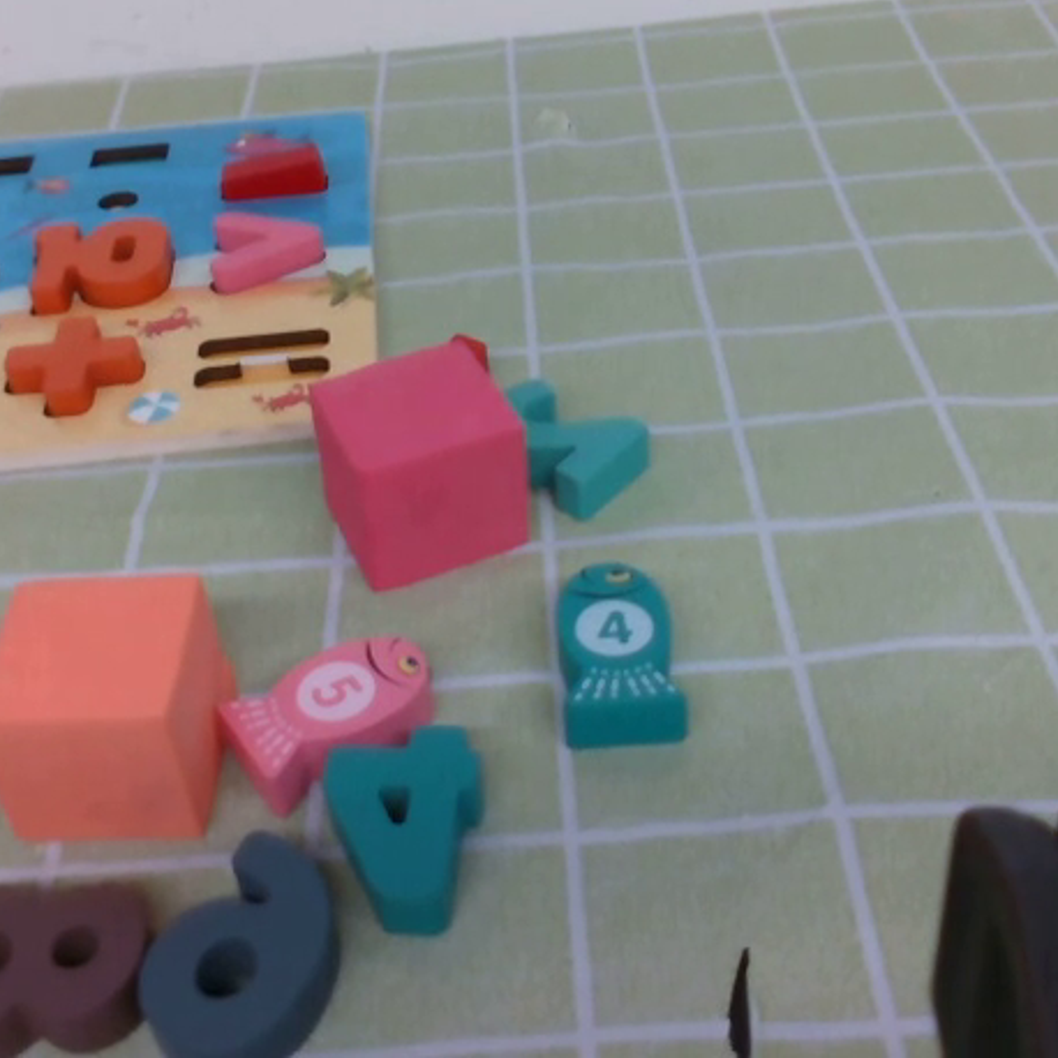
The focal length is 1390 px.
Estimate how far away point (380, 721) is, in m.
0.27
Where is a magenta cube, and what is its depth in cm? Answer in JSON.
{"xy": [419, 435], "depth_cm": 29.8}
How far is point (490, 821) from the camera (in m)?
0.27
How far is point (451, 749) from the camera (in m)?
0.26
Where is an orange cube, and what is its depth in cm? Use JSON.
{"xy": [91, 712], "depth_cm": 24.9}
